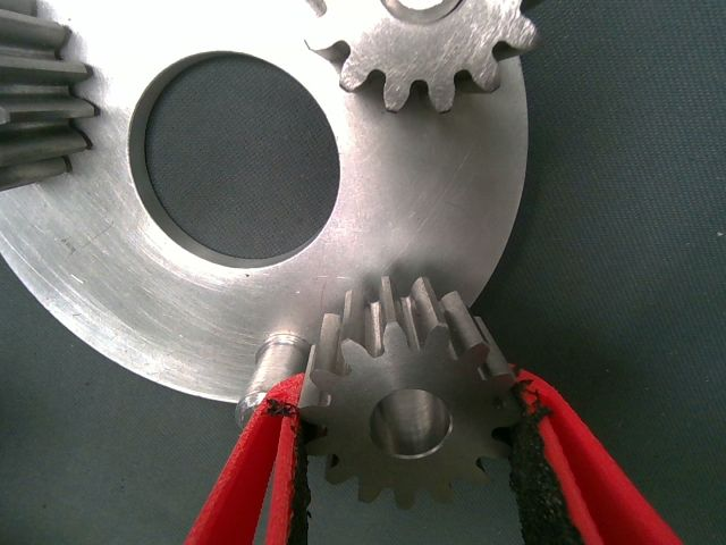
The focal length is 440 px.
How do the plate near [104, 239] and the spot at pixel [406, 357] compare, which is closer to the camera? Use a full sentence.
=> When the plate near [104, 239] and the spot at pixel [406, 357] are compared by distance to the camera, the closer is the spot at pixel [406, 357].
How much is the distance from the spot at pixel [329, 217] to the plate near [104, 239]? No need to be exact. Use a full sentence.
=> Measured in 3D, the distance from the spot at pixel [329, 217] to the plate near [104, 239] is 6 cm.
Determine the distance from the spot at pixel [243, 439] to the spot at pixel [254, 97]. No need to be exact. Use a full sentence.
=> The real-world distance between the spot at pixel [243, 439] and the spot at pixel [254, 97] is approximately 8 cm.
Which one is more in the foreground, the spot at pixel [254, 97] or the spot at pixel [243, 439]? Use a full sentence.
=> Comparing the spot at pixel [254, 97] with the spot at pixel [243, 439], the nearer to the camera is the spot at pixel [243, 439].
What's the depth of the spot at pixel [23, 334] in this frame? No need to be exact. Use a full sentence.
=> Looking through the camera, the spot at pixel [23, 334] is about 13 cm away.
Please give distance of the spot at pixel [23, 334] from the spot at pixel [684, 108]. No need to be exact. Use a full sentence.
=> The 3D distance between the spot at pixel [23, 334] and the spot at pixel [684, 108] comes to 19 cm.
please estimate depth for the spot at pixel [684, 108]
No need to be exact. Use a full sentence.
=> Measured from the camera, the spot at pixel [684, 108] is 10 cm away.
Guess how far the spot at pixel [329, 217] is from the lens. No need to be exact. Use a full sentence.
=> The spot at pixel [329, 217] appears at a camera distance of 11 cm.
